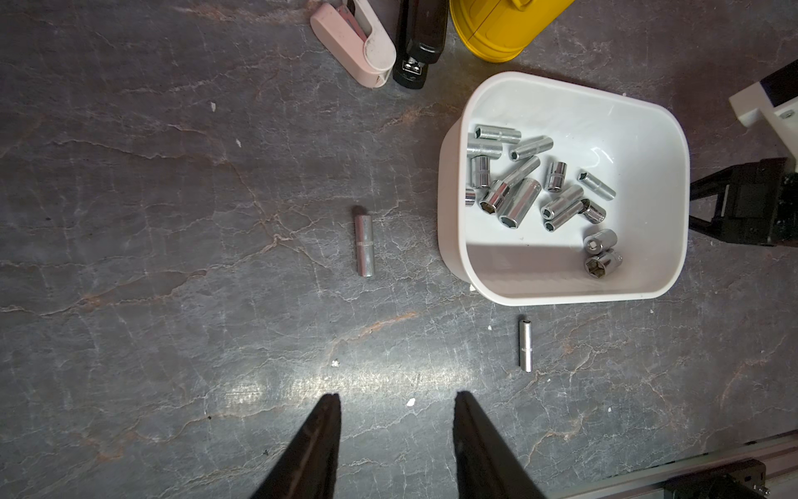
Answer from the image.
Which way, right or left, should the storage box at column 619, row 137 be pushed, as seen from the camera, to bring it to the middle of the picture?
left
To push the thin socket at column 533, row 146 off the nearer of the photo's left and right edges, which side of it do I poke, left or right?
left
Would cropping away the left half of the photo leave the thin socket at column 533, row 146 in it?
yes
